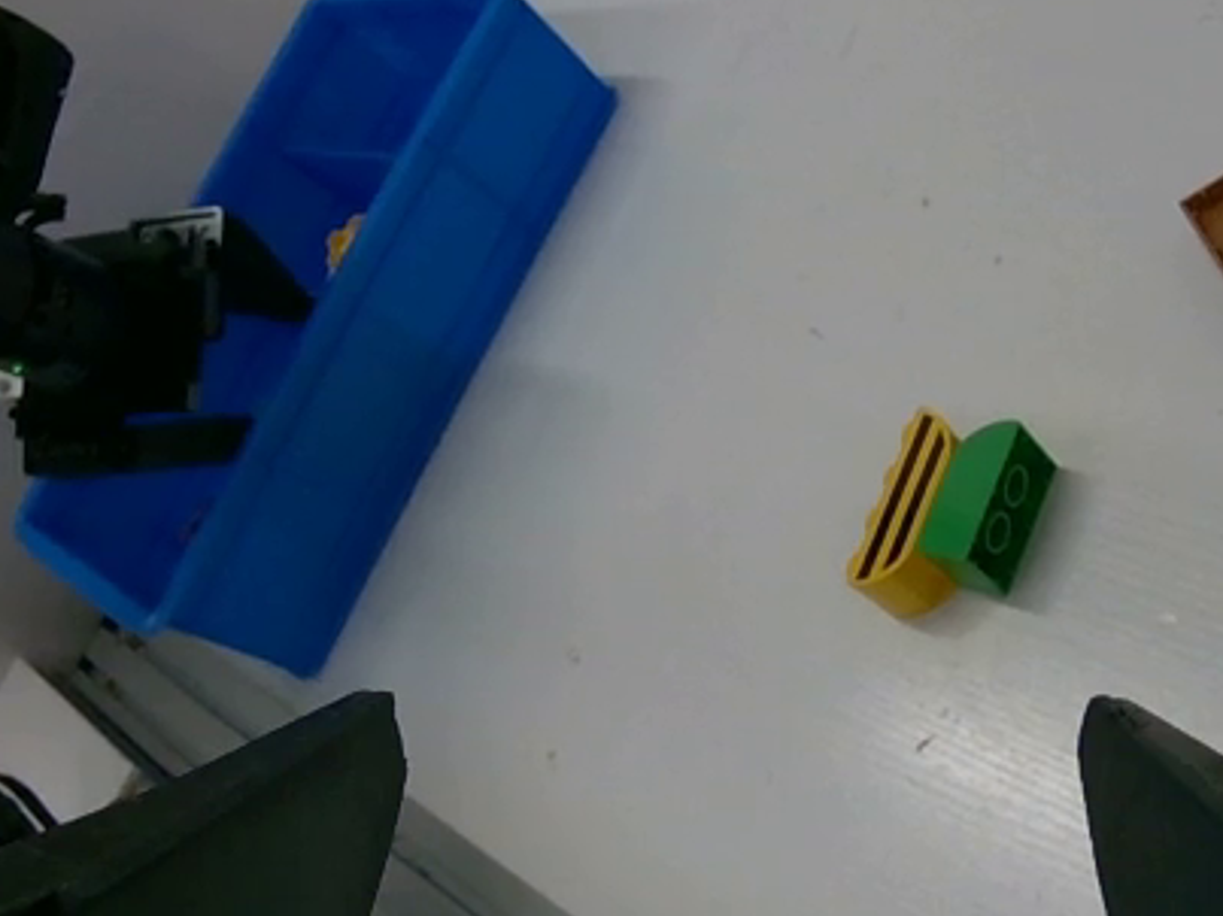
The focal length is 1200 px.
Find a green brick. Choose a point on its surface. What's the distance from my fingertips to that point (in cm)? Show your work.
Where the fingertips would meet: at (735, 727), depth ≈ 14.9 cm
Green brick: at (1002, 474), depth ≈ 36.2 cm
Ahead = object depth − fingertip depth = 36.2 − 14.9 = 21.3 cm
Right of the fingertips ≈ 7.3 cm
Down from the fingertips ≈ -4.9 cm
Straight-line distance = √(ahead² + right² + down²) = √(21.3² + 7.3² + (-4.9)²) = 23.0 cm
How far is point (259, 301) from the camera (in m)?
0.554
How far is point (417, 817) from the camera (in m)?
0.494
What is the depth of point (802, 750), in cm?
39.9
